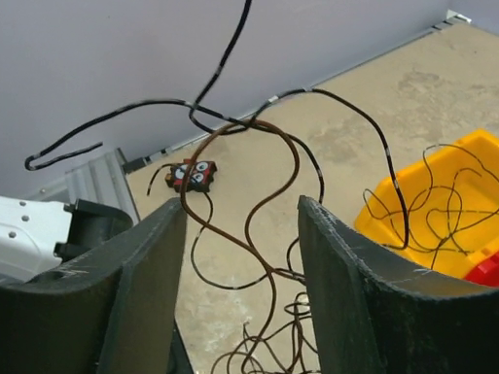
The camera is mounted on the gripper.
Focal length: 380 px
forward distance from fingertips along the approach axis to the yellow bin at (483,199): 172 mm
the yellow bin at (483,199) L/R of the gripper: Right
